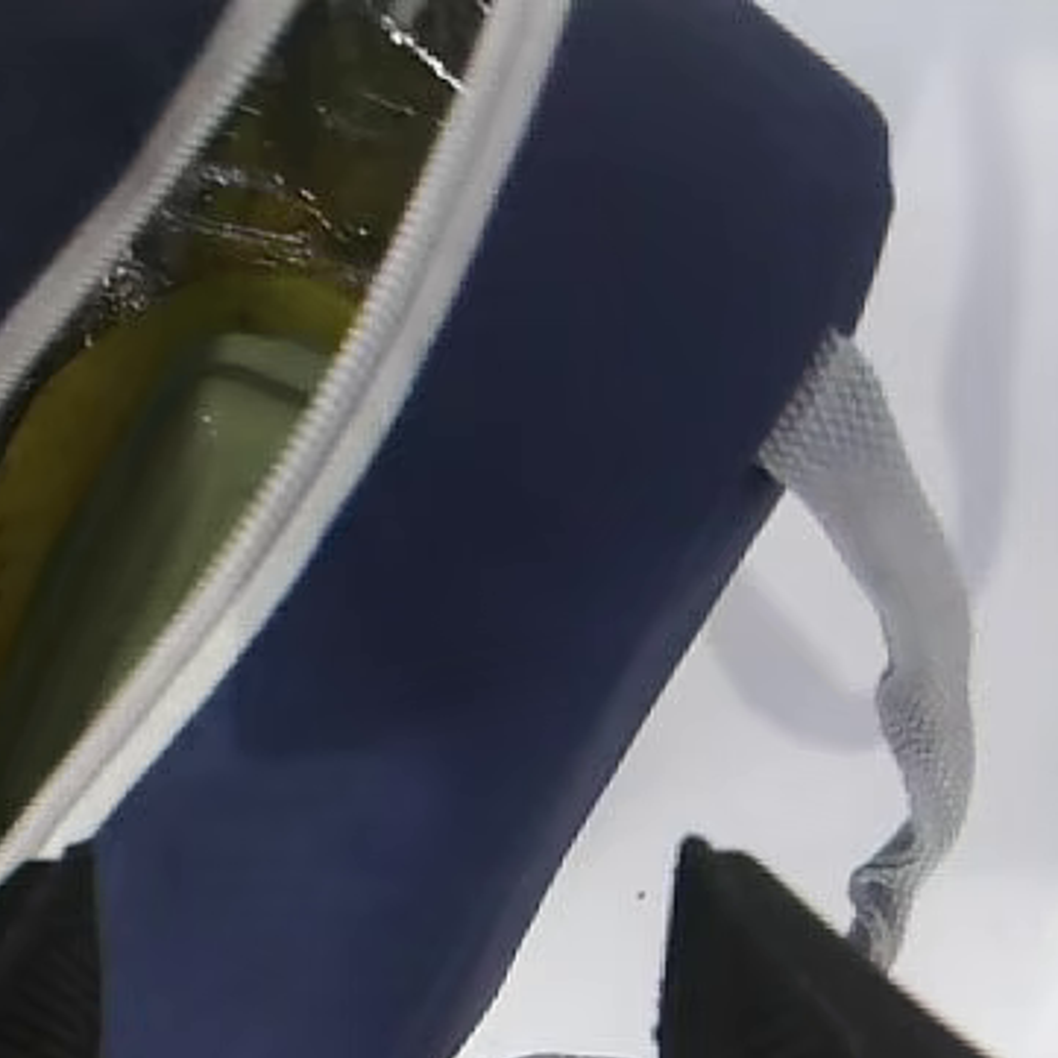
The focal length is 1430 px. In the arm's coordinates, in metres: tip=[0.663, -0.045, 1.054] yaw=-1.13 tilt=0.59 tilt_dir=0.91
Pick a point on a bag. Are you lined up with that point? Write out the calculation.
Bag: at (499, 499)
Spot straight below the gripper: (647, 839)
Offset right in the image ≈ 0.005 m, after correcting for the viewing angle (in raw pixels, the point is left of the landing spot)
Offset up in the image ≈ 0.045 m
Image right, in the arm's axes = (cos(yaw), sin(yaw)) = (cos(-1.13), sin(-1.13)) = (0.427, -0.904)
Image up, in the arm's axes = (-sin(yaw), cos(yaw)) = (0.904, 0.427)
Move = offset right * image right + offset up * image up = 0.005 * (0.427, -0.904) + 0.045 * (0.904, 0.427) = (0.043, 0.015) m
Goal = tip + move = (0.663, -0.045) + (0.043, 0.015) = (0.706, -0.030) m
Distance to move = sqrt(0.043^2 + 0.015^2) = 0.046 m
Lined up (within 0.02 m)? 0.046 >= 0.02, so no
